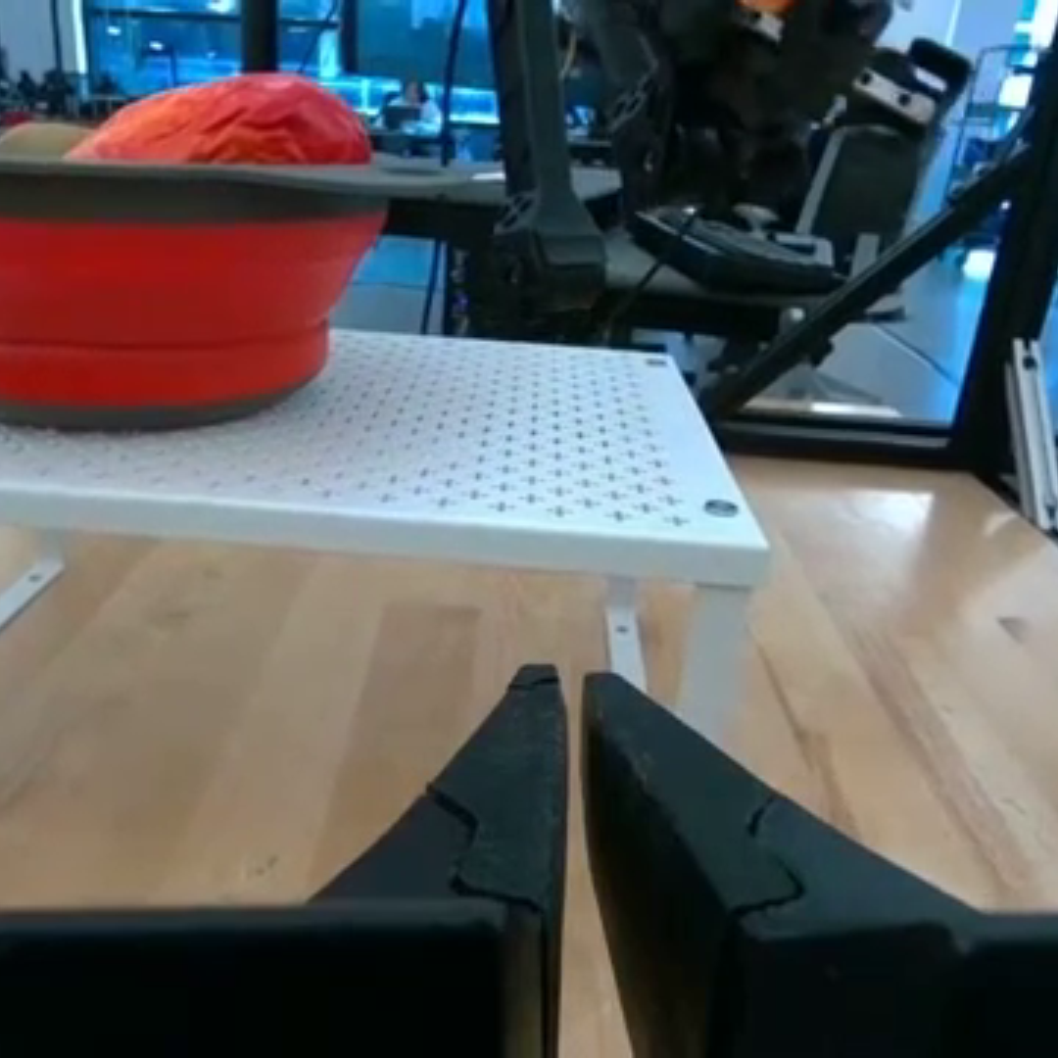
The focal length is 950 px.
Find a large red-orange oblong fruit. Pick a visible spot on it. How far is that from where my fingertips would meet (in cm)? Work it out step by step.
Where the fingertips would meet: pixel (566, 703), depth: about 11.0 cm
Large red-orange oblong fruit: pixel (257, 119), depth: about 28.4 cm
Forward = object depth - fingertip depth = 28.4 - 11.0 = 17.4 cm
Right of the fingertips: about -7.6 cm
Down from the fingertips: about -14.4 cm
Total distance = sqrt(forward^2 + right^2 + down^2) = sqrt(17.4^2 + (-7.6)^2 + (-14.4)^2) = 23.8 cm
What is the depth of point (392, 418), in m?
0.333
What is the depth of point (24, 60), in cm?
371.1
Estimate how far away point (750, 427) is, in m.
0.761
